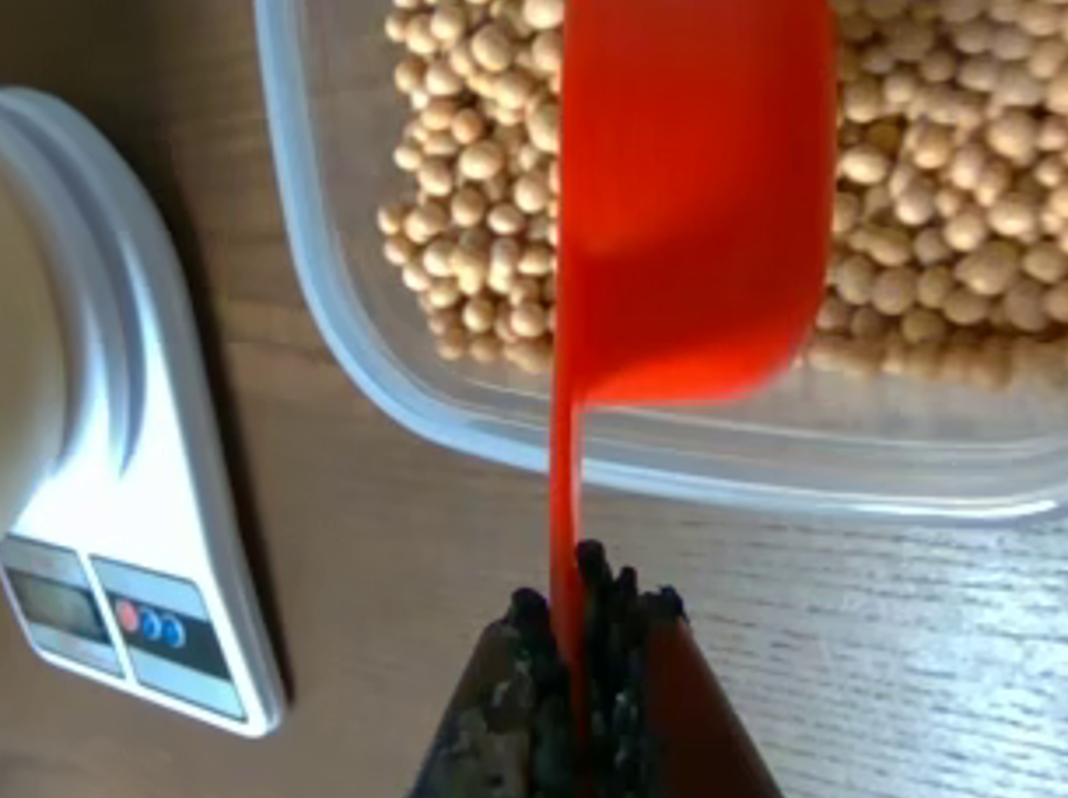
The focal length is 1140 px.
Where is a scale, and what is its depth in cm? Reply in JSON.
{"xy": [124, 568], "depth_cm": 38.7}
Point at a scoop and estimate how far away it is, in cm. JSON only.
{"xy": [730, 173], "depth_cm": 10.7}
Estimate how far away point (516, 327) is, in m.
0.203
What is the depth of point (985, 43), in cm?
16.1
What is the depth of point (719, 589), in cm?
26.4
